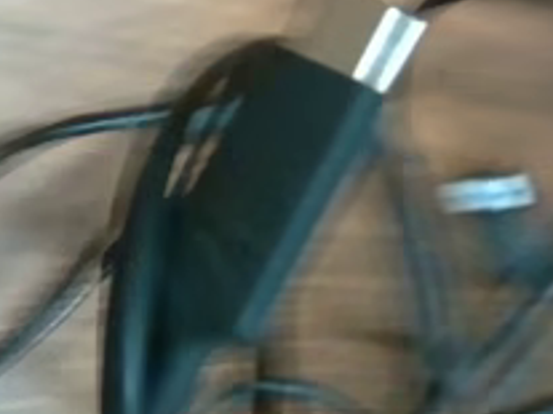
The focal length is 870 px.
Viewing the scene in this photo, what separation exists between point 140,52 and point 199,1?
0.77 inches

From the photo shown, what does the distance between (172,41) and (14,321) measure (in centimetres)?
8.5

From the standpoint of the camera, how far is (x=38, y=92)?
8.35 inches

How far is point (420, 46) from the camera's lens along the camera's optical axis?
0.268 m

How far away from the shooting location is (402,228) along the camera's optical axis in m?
0.288

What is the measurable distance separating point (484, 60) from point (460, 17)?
17mm

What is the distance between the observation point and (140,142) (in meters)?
0.231

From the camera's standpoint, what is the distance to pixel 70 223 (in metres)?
0.228

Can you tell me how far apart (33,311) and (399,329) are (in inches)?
5.07

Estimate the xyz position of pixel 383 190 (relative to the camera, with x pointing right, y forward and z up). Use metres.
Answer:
(0.030, 0.279, 0.004)

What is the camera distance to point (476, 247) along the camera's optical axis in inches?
12.12

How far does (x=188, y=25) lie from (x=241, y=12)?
15 mm

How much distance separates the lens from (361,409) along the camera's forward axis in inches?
12.13

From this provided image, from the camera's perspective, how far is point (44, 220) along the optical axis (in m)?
0.223

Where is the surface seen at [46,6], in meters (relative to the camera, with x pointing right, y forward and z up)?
(-0.055, 0.207, 0.048)

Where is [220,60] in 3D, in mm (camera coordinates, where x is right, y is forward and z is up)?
(-16, 236, 38)

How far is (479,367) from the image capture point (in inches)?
13.00
